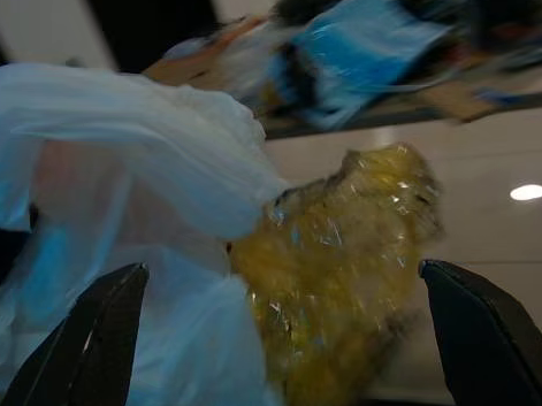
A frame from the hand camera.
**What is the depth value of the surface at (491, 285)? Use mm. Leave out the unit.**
97

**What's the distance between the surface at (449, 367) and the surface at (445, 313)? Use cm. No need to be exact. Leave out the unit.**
1

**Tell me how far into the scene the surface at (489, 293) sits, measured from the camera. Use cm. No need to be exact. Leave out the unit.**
9

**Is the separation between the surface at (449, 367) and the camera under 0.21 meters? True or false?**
true

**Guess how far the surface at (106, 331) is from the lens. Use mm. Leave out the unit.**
80

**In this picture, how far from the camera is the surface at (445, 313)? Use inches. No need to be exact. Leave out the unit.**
4

